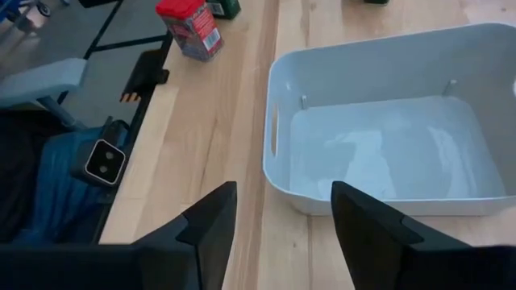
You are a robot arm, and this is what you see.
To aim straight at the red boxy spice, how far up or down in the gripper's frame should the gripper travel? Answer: up 0.097 m
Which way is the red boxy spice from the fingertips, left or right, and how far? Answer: left 0.105 m
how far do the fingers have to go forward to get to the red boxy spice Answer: 0.268 m
